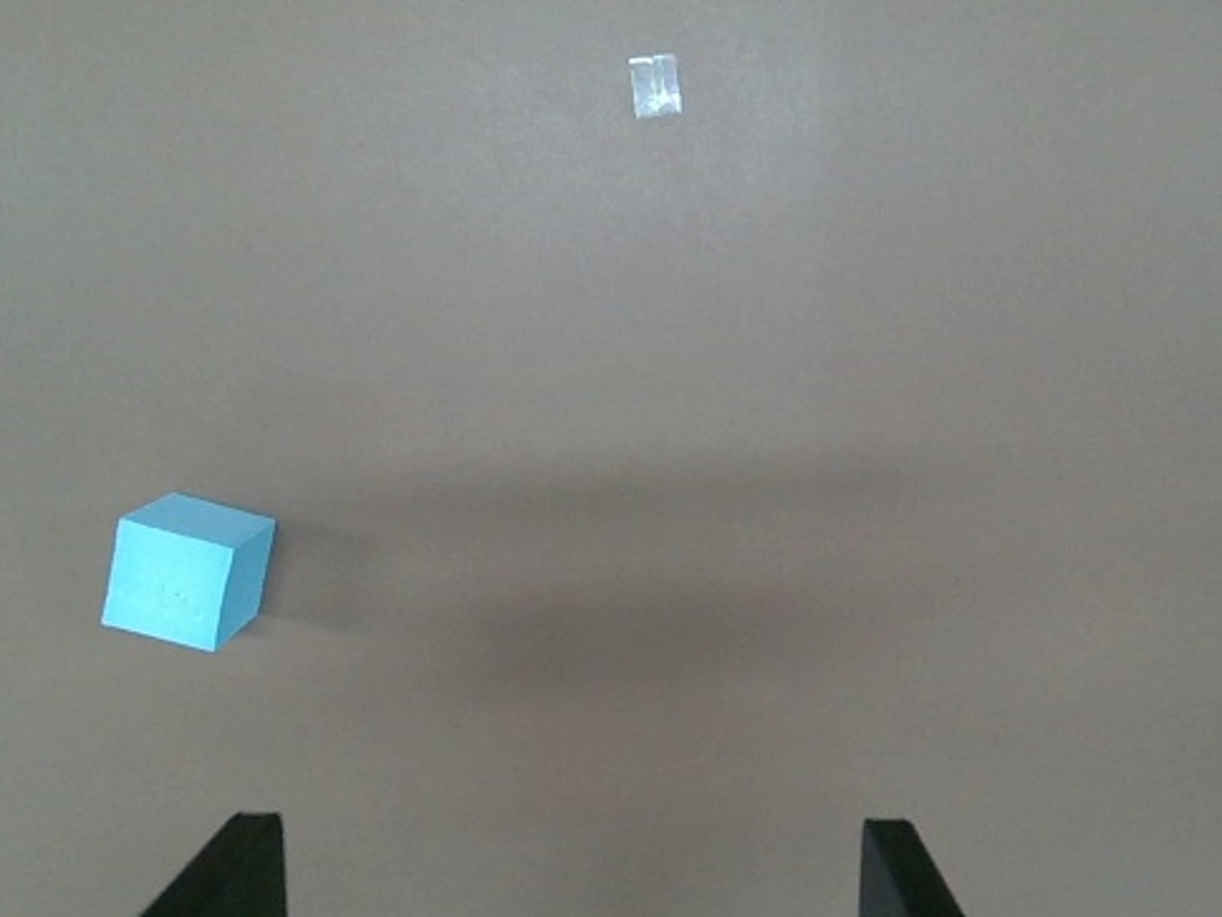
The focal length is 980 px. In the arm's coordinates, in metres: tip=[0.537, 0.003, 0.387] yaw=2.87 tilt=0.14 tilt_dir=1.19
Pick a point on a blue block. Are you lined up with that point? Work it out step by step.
Blue block: at (190, 557)
Going straight down, the gripper lands at: (631, 420)
Gap right in the picture ≈ -0.229 m
Gap up in the picture ≈ -0.058 m
Picture right, in the arm's axes = (cos(yaw), sin(yaw)) = (cos(2.87), sin(2.87)) = (-0.963, 0.268)
Picture up, in the arm's axes = (-sin(yaw), cos(yaw)) = (-0.268, -0.963)
Move = gap right · picture right + gap up · picture up = -0.229 · (-0.963, 0.268) + (-0.058) · (-0.268, -0.963) = (0.236, -0.006) m
New position = tip + move = (0.537, 0.003) + (0.236, -0.006) = (0.773, -0.003) m
Length of the move = √(0.236² + (-0.006)²) = 0.236 m
Lined up (within 0.02 m)? 0.236 ≥ 0.02, so no
